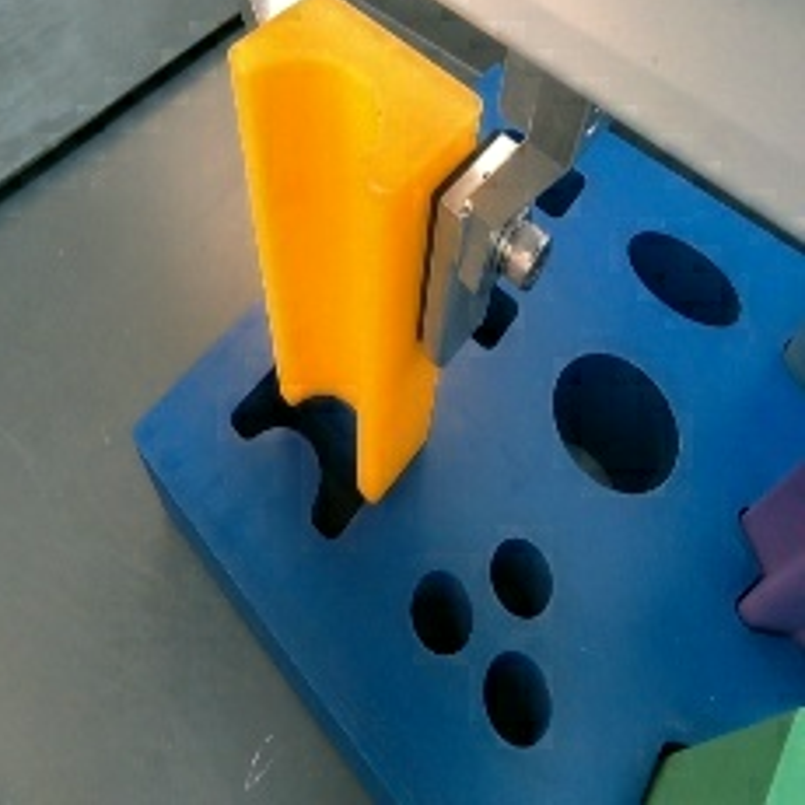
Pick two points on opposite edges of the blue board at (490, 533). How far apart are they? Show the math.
Physical size ≈ 19.8 cm
Opposite edges: (268, 644), (791, 383)
Apparent size = sqrt((791 - 268)^2 + (644 - 383)^2) = 585 px
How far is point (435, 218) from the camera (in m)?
0.11
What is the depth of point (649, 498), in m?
0.18
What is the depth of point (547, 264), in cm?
22.3
